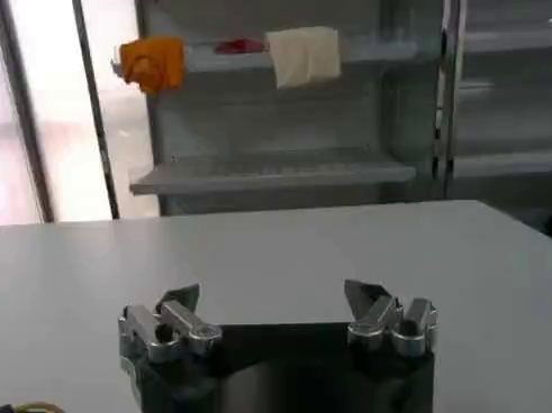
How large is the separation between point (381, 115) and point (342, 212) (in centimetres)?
98.2

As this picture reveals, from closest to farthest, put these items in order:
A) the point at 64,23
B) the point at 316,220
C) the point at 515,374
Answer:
the point at 515,374 < the point at 316,220 < the point at 64,23

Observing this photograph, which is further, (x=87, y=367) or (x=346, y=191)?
(x=346, y=191)

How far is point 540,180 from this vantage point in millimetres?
1511

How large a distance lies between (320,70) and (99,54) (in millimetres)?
1097

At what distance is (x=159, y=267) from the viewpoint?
454 mm

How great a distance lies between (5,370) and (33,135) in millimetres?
1817

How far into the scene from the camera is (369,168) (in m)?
1.212

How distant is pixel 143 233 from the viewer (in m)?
0.574

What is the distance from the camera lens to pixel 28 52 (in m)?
1.658

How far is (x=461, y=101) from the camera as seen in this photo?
144.4 centimetres

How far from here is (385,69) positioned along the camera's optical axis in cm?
142.1

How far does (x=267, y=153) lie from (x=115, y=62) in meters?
0.643

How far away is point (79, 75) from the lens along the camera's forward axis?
5.491 ft

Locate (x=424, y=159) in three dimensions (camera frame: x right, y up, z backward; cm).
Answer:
(44.8, 14.0, -113.9)

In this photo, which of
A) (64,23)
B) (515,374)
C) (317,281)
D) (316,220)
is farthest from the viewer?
(64,23)

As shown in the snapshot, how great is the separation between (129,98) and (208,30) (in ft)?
1.656

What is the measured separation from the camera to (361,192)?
153.9 cm

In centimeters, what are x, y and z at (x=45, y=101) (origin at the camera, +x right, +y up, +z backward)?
(-108.4, 49.3, -171.5)

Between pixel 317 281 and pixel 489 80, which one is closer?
pixel 317 281

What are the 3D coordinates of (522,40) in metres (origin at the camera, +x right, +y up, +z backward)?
(0.700, 0.471, -1.079)

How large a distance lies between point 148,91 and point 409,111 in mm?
874

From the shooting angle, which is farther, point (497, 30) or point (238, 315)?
point (497, 30)
